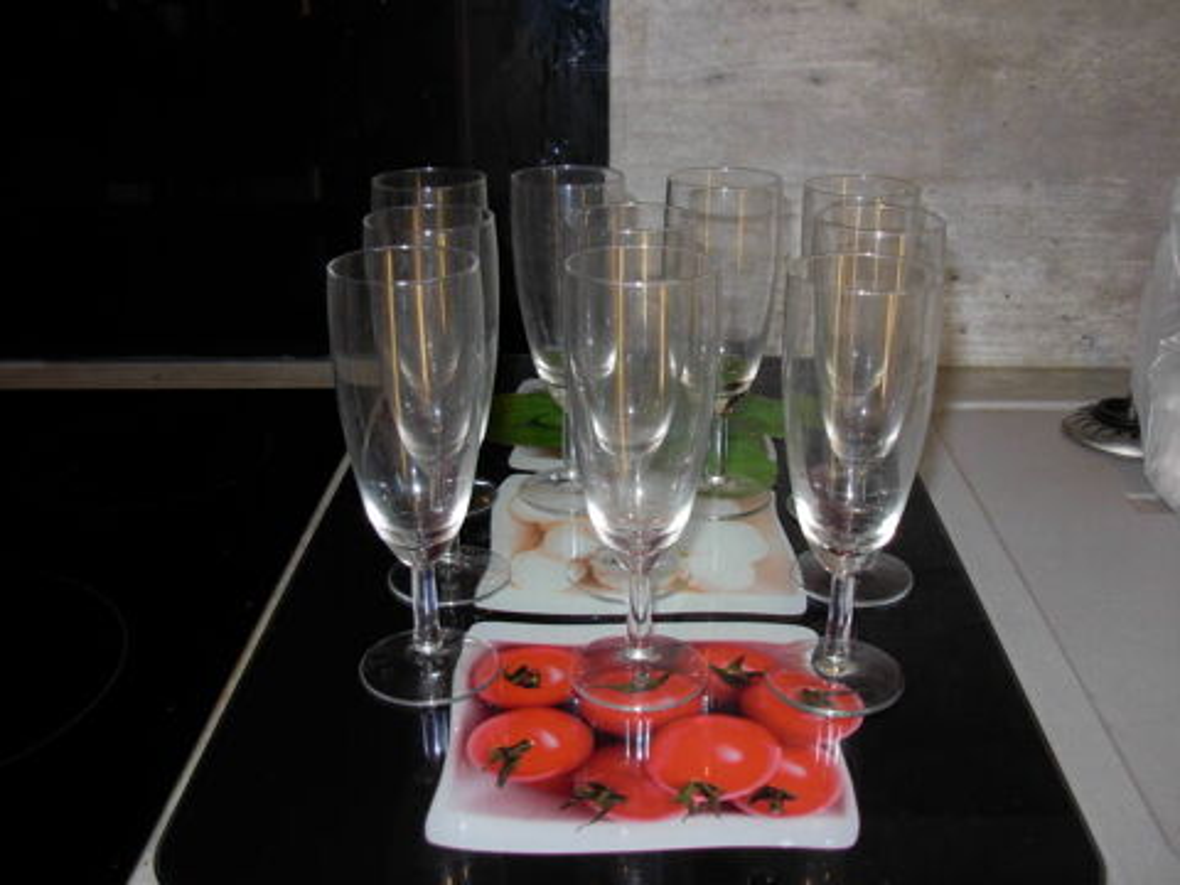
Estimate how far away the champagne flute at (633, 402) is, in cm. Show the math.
Edge pixels: (637, 203), (657, 599)
Real size ~ 18.2 cm
Size in the image = sqrt((657 - 637)**2 + (599 - 203)**2) = 397 px
Focal length ~ 1290 px
Distance = focal length * real size / size in the image = 1290 * 18.2 / 397 = 59.1 cm
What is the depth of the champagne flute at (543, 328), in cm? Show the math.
Edge pixels: (568, 163), (568, 511)
Real size ~ 18.4 cm
Size in the image = 511 - 163 = 348 px
Distance = focal length * real size / size in the image = 1290 * 18.4 / 348 = 68.2 cm
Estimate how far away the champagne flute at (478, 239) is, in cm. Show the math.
Edge pixels: (428, 206), (453, 606)
Real size ~ 18.5 cm
Size in the image = sqrt((453 - 428)**2 + (606 - 206)**2) = 401 px
Distance = focal length * real size / size in the image = 1290 * 18.5 / 401 = 59.5 cm
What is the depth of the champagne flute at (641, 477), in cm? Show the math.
Edge pixels: (641, 243), (641, 713)
Real size ~ 18.6 cm
Size in the image = 713 - 243 = 470 px
Distance = focal length * real size / size in the image = 1290 * 18.6 / 470 = 51.1 cm
